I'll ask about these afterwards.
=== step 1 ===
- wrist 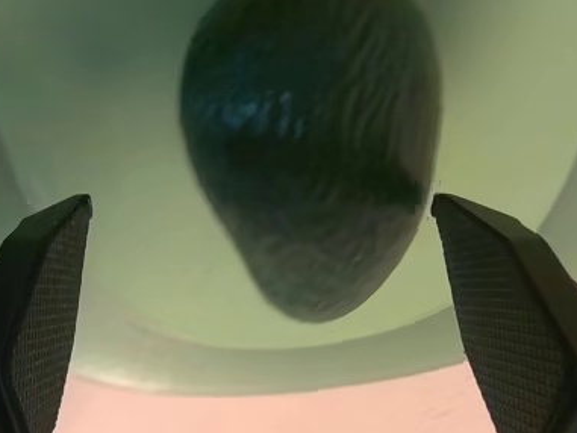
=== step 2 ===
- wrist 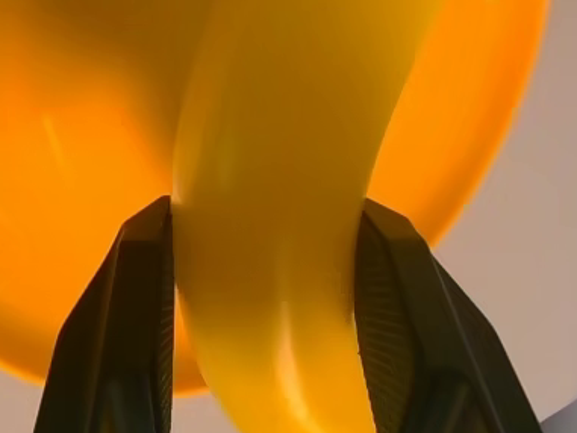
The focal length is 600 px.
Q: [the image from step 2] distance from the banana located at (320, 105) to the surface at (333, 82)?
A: 0.4 cm
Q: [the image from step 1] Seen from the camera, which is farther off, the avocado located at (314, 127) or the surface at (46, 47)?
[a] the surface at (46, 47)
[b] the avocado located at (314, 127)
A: [a] the surface at (46, 47)
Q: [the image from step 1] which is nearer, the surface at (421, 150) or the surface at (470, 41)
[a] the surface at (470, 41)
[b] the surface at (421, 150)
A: [b] the surface at (421, 150)
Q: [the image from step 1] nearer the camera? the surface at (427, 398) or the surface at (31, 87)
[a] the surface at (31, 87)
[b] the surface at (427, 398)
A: [a] the surface at (31, 87)
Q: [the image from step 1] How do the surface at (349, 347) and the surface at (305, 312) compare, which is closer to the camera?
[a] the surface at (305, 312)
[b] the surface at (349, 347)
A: [a] the surface at (305, 312)
